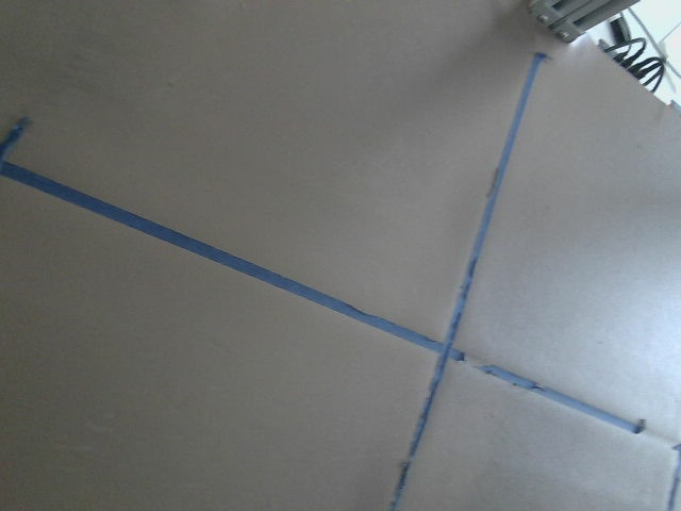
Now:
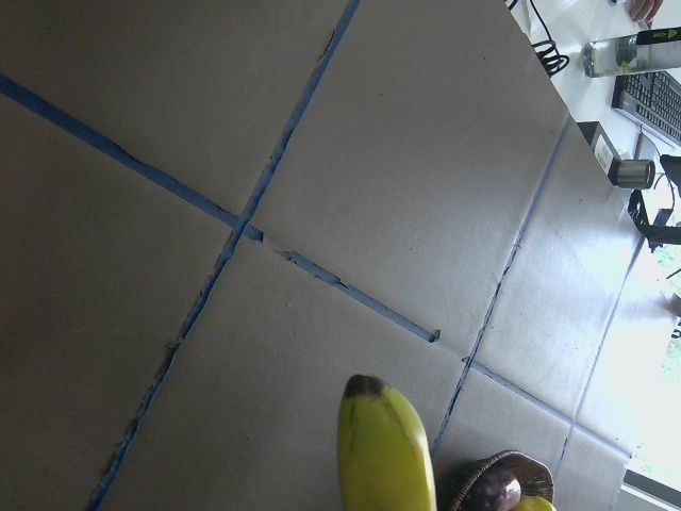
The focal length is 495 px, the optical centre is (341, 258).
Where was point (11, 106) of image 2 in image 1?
[279, 294]
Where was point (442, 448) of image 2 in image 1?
out of view
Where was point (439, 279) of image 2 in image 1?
[634, 367]
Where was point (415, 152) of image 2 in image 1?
[588, 251]
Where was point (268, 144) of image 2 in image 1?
[458, 276]
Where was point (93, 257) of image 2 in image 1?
[340, 396]
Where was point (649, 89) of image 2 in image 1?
out of view
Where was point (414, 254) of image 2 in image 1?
[604, 347]
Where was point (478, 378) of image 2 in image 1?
out of view
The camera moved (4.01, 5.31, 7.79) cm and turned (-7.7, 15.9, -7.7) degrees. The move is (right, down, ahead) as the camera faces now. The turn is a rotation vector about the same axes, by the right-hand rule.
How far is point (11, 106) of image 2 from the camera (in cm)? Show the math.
Same point in image 1: (279, 294)
Lens distortion: small
With the camera's turn undone = (279, 294) rotated by (7.7, -15.9, 7.7) degrees = (131, 208)
Disparity in x = 131 - 11 = 120 px
Pixels from centre = 131 - 341 = -210 px
Depth = (focal length * move right - pixels from centre * move ahead) / disparity = (495 * 4.01 - (-210) * 7.79) / 120 = (1984.95 - (-1635.9)) / 120 = 3620.85 / 120 = 30.2 cm
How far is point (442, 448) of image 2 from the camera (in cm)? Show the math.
Same point in image 1: out of view, so can't triangulate
Estimated depth ~ 64.5 cm
